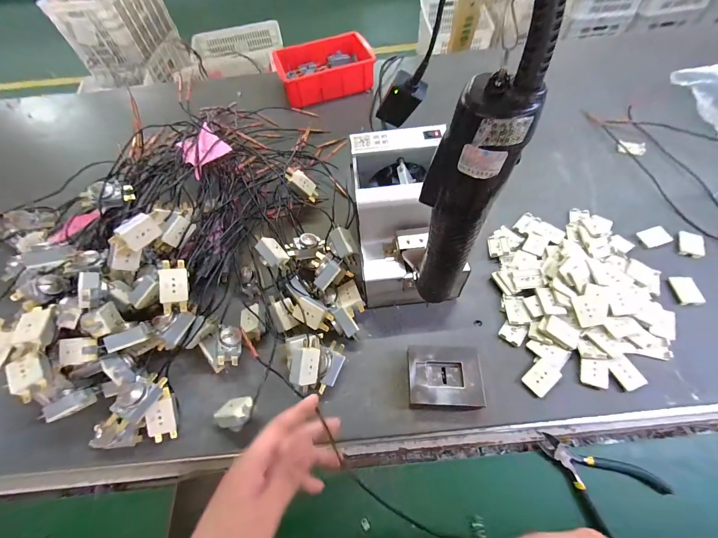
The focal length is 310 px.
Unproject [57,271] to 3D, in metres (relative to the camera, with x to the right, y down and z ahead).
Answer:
(-0.363, 0.002, 0.370)

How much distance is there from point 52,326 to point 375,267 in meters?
0.360

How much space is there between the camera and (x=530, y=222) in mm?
465

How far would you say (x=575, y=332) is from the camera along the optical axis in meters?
0.367

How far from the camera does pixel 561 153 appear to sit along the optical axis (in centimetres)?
53.9

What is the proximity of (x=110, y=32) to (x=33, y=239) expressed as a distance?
1668mm

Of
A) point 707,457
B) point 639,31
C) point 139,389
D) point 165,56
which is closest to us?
point 139,389

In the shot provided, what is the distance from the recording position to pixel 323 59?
69.3cm

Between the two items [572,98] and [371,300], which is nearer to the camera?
[371,300]

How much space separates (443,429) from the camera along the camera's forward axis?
1.147 feet

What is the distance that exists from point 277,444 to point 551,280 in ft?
1.212

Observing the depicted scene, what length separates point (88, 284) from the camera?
33.3cm

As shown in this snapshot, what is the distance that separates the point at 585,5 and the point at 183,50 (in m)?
2.139

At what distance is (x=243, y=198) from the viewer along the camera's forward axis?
18.15 inches

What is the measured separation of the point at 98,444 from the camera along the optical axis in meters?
0.334

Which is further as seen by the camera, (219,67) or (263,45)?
(263,45)

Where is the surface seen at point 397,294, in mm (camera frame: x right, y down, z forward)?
(49, 32, 386)

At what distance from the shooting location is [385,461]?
14.39 inches

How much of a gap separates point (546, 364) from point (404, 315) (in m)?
0.174

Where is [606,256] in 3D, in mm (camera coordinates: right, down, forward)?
(332, -16, 411)

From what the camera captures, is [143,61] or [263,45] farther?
[263,45]

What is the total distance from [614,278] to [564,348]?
0.388 ft

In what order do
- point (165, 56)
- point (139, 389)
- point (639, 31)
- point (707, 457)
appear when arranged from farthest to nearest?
point (165, 56) → point (639, 31) → point (707, 457) → point (139, 389)
